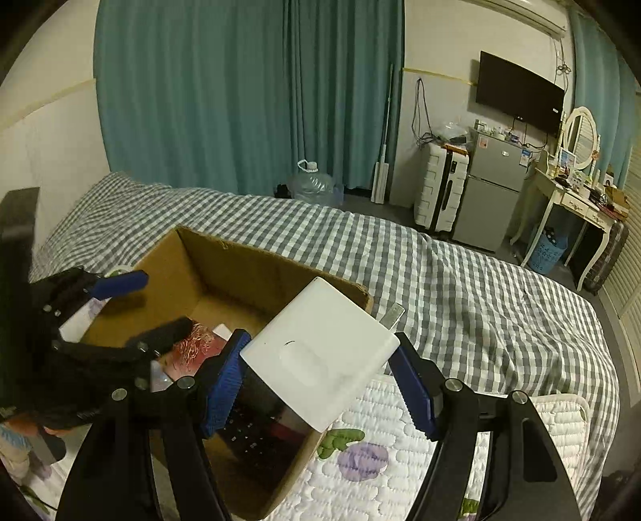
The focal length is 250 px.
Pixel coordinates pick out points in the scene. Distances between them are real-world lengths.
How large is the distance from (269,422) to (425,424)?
0.170 meters

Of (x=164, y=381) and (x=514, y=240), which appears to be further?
(x=514, y=240)

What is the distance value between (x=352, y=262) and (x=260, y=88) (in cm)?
174.0

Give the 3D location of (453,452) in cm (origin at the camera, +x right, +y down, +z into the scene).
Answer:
(3.5, 4.8, 4.4)

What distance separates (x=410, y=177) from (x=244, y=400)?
2032mm

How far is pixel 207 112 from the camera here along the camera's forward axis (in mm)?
1078

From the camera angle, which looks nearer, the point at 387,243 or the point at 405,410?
the point at 405,410

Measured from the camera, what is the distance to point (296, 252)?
0.351 m

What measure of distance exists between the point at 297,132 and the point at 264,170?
508 millimetres

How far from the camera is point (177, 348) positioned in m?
0.228

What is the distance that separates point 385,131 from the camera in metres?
1.735

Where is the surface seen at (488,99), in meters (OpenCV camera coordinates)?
(1.199, -1.203, 1.131)

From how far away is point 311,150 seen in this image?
6.749 feet

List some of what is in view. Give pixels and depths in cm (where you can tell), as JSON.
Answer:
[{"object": "water jug", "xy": [314, 186]}, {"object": "grey checked cover", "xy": [460, 281]}, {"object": "white charger block", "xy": [320, 353], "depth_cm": 9.5}]

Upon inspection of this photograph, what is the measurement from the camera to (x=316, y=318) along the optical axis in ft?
0.339

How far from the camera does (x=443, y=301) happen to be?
11.50 inches

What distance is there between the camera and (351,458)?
0.598 feet

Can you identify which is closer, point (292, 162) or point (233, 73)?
point (233, 73)
